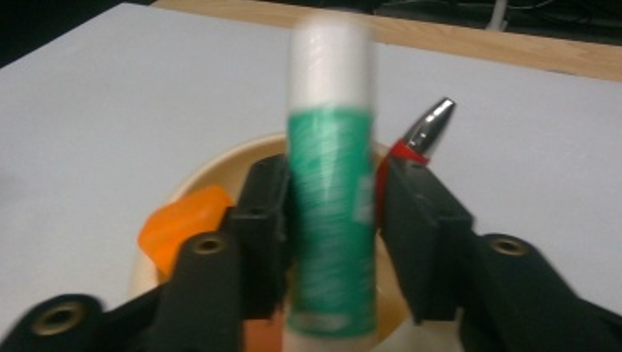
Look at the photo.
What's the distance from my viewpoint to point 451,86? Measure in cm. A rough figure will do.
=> 31
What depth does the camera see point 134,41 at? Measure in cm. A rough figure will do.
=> 42
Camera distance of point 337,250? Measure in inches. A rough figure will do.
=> 4
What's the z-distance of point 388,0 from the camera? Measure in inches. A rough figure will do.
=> 72
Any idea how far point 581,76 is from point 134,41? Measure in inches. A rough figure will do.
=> 18
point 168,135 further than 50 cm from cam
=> No
